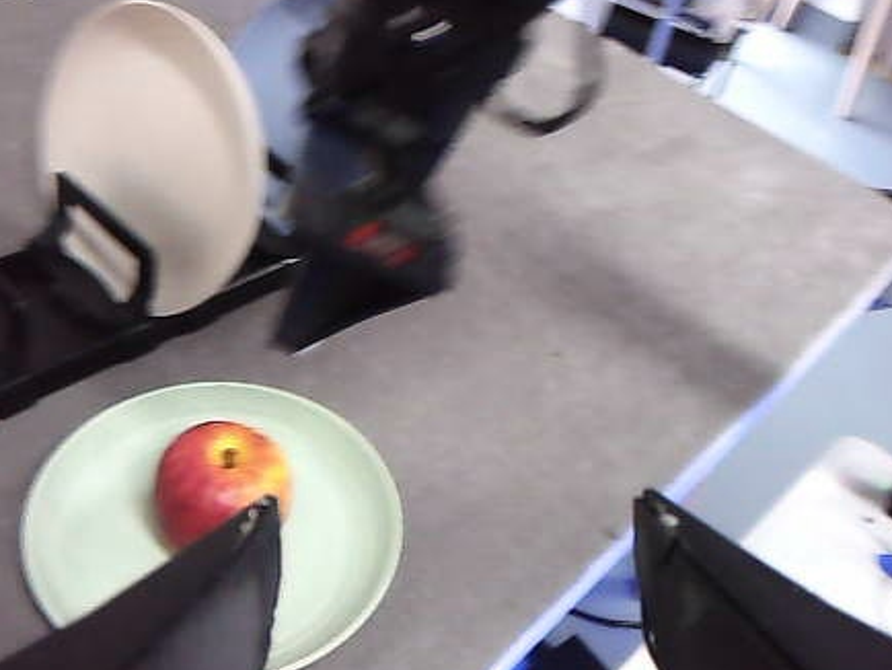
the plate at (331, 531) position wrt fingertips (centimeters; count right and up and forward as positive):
(-7.5, -22.7, +35.8)
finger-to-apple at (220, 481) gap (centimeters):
37.8
